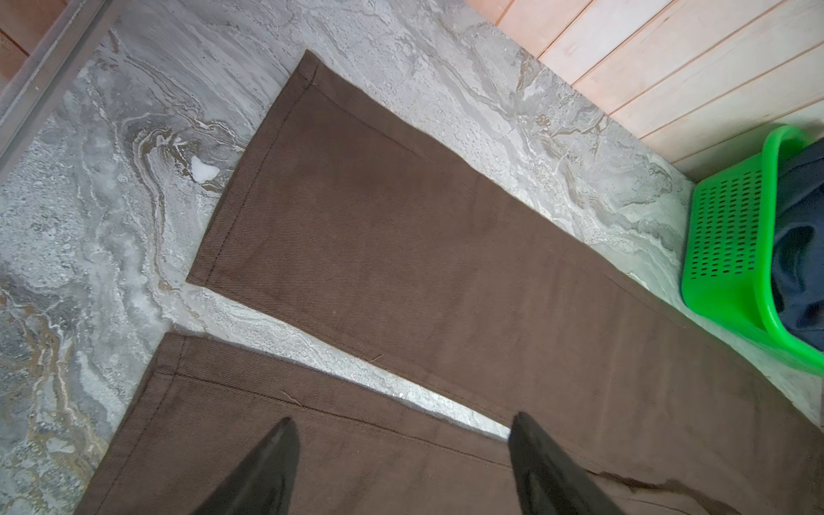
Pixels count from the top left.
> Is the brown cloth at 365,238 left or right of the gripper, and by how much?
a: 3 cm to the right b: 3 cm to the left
b
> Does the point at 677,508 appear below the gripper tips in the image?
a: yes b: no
a
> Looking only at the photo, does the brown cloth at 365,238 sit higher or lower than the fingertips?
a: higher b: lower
a
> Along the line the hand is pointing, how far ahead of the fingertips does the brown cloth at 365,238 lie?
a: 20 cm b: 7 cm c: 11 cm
a
